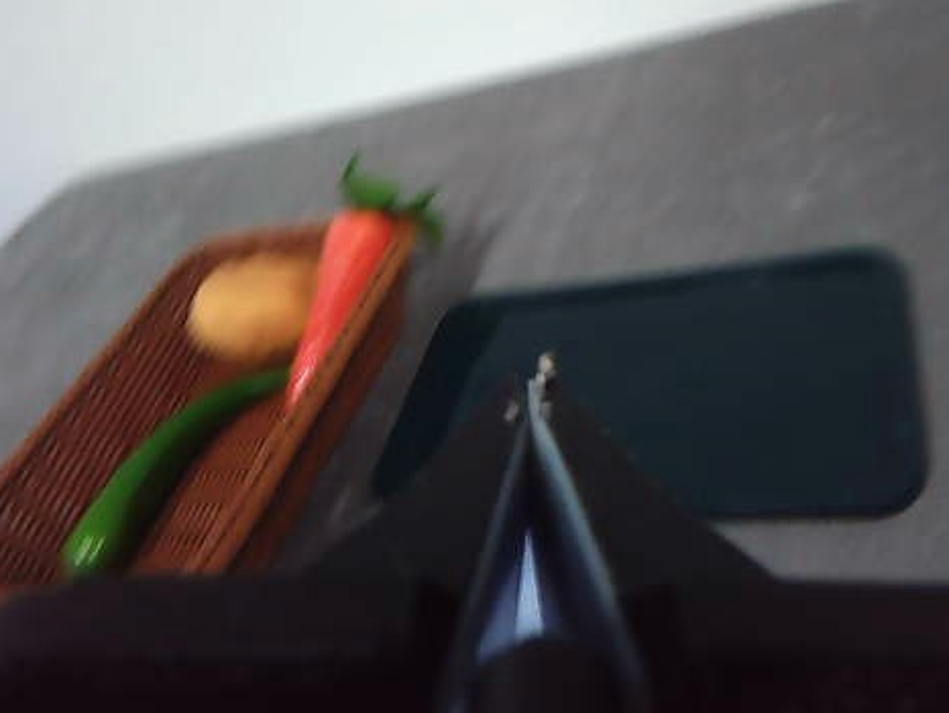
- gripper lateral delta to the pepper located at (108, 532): 8 inches left.
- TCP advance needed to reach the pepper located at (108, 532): 10 inches.
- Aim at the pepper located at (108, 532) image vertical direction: Down.
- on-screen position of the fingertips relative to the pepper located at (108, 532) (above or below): Above.
